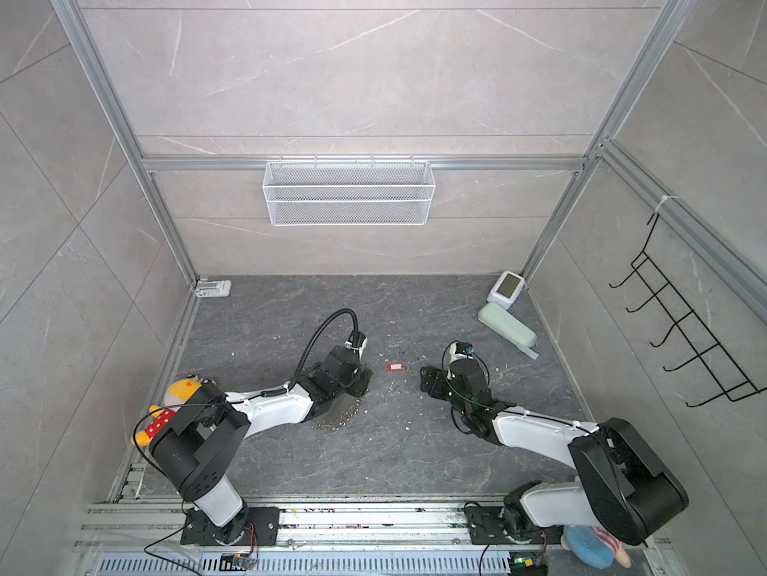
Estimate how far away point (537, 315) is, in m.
1.194
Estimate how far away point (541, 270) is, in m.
1.212
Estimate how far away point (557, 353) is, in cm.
109.7
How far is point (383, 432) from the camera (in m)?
0.886
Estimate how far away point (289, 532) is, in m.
0.747
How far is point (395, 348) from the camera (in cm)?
105.0
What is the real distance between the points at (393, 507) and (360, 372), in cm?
30.5
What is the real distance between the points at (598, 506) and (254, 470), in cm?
66.9
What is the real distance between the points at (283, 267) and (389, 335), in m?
0.457
